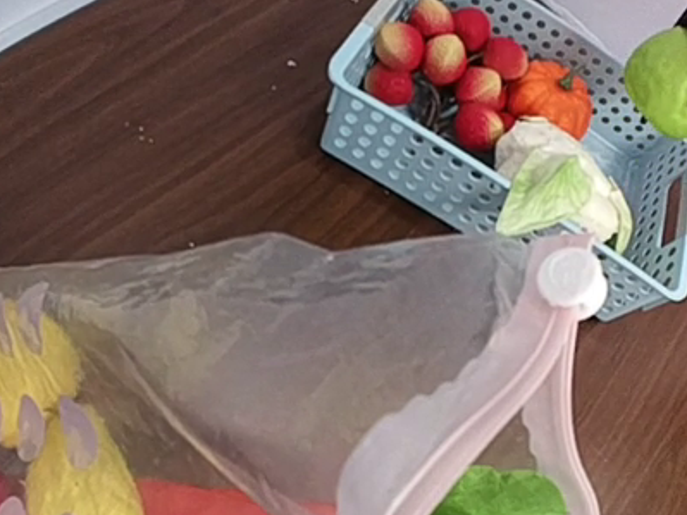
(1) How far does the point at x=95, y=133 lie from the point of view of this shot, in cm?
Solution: 38.7
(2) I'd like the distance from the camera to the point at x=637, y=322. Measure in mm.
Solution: 446
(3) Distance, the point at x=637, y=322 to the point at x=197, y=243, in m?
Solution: 0.359
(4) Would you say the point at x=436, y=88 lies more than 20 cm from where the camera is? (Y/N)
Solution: Y
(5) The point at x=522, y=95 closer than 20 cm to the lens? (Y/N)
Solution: N
